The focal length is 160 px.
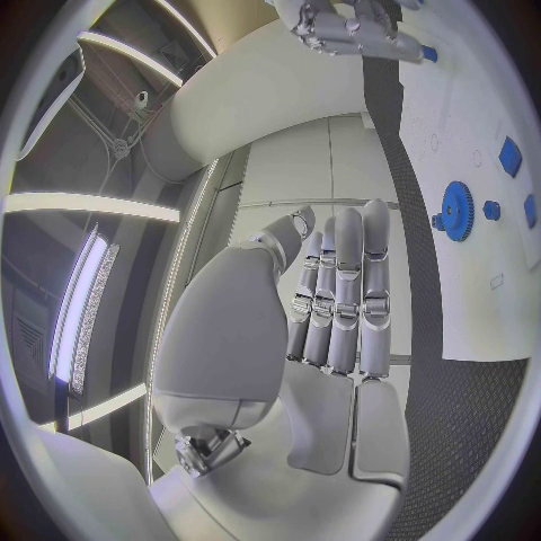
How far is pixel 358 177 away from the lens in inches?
34.25

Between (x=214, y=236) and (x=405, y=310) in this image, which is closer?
(x=405, y=310)

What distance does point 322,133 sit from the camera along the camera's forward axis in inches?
41.29

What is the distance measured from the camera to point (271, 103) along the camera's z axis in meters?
0.786

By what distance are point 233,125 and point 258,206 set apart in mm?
550

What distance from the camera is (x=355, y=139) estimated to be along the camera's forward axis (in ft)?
3.095

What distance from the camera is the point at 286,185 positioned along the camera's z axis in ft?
3.376

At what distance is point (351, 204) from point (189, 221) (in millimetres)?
1318

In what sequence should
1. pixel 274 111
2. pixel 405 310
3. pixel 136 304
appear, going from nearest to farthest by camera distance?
pixel 405 310, pixel 274 111, pixel 136 304

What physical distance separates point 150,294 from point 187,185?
94.9cm

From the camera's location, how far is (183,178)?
53.05 inches

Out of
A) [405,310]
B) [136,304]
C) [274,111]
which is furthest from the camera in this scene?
[136,304]

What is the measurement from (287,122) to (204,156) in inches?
30.07

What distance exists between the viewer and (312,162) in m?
1.005

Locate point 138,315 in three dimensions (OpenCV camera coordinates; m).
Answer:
(-1.344, 0.341, 1.153)

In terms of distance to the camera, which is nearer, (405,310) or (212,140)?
(405,310)

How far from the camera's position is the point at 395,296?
0.678 metres

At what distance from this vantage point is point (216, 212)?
1408 millimetres

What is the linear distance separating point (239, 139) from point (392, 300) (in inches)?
53.29

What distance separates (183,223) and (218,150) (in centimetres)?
59.8

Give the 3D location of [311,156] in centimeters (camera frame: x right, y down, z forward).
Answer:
(28.8, -70.5, 102.2)

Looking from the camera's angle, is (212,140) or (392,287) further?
(212,140)

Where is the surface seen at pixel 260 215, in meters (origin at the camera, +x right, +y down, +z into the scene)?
(-0.088, -0.312, 1.036)
